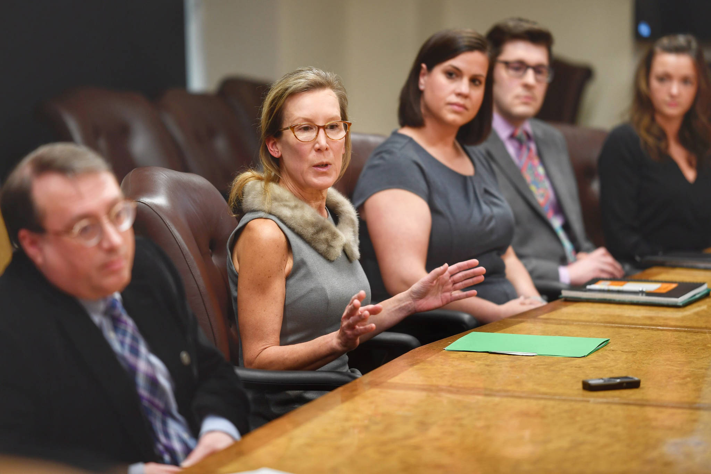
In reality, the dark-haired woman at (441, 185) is 0.38 metres wide.
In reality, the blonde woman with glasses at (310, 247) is 0.50 metres wide.
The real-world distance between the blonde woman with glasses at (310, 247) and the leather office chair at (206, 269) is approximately 0.22 metres.
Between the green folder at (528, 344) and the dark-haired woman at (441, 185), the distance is 0.82 metres.
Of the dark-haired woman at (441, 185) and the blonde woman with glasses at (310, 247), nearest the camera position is the blonde woman with glasses.
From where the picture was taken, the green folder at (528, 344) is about 2.34 metres away.
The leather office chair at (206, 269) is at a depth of 2.30 metres.
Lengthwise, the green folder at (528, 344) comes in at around 0.32 metres.
